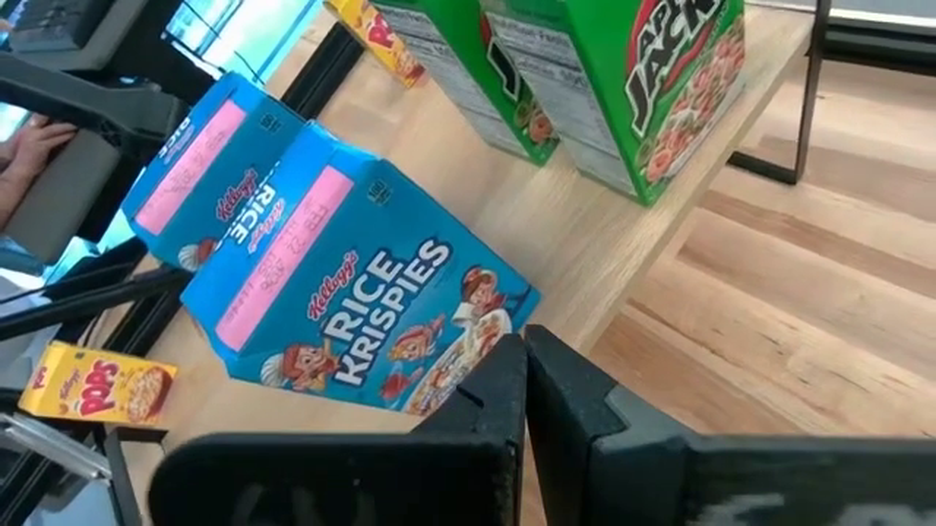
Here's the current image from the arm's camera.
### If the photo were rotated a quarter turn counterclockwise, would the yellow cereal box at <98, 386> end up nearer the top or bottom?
bottom

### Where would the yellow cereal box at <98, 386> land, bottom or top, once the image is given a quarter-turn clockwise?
top

